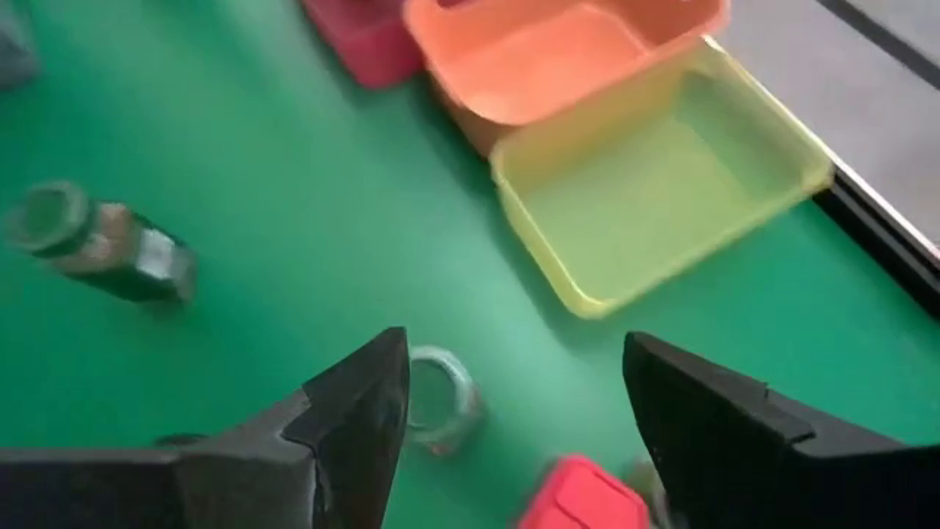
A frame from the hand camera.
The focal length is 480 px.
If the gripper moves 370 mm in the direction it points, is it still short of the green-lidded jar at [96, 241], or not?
No
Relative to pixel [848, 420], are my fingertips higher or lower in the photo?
Higher
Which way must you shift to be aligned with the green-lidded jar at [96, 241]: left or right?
Left
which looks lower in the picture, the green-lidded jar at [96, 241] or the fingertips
The fingertips
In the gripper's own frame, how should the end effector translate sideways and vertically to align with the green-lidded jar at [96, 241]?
Left by 231 mm; down by 27 mm
